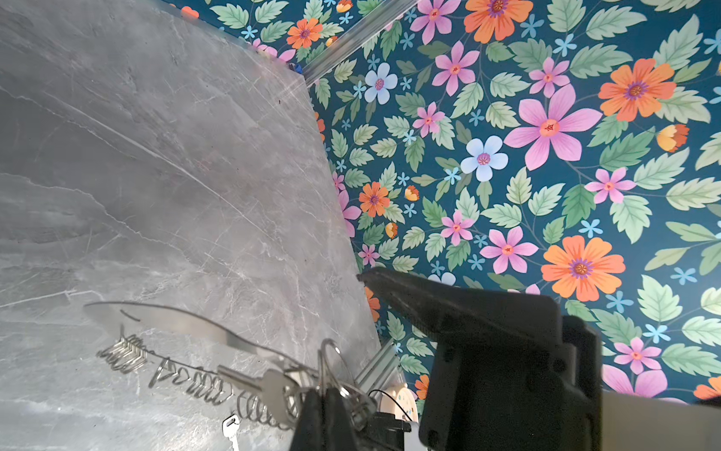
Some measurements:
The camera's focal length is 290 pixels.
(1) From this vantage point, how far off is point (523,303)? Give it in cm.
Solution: ~12.8 cm
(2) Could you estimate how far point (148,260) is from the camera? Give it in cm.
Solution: ~32.7 cm
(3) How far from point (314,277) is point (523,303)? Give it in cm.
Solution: ~49.6 cm
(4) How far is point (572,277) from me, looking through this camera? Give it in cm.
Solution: ~61.3 cm
